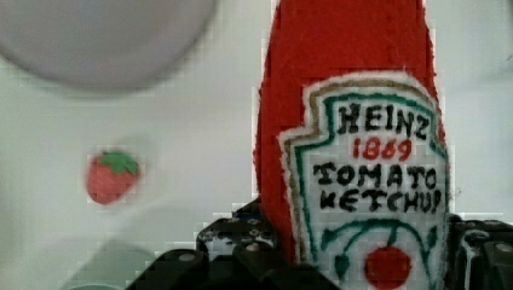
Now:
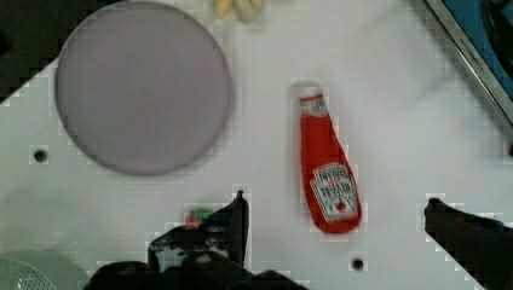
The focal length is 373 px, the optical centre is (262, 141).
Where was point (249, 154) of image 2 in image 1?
hidden
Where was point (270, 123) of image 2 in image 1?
hidden
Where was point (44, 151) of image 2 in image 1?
out of view
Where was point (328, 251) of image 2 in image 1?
out of view
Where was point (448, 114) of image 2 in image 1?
out of view
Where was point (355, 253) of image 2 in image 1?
out of view
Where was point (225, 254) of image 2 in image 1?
on the gripper
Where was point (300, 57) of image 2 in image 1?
hidden
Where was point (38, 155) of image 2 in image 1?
out of view
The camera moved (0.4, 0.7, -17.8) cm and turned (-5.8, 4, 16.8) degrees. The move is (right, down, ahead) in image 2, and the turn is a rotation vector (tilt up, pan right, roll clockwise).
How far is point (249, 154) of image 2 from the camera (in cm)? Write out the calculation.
In image 1: hidden, so can't triangulate
Depth by eye: about 51.0 cm
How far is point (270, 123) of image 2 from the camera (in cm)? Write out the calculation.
In image 1: hidden, so can't triangulate
Depth by eye: about 51.1 cm
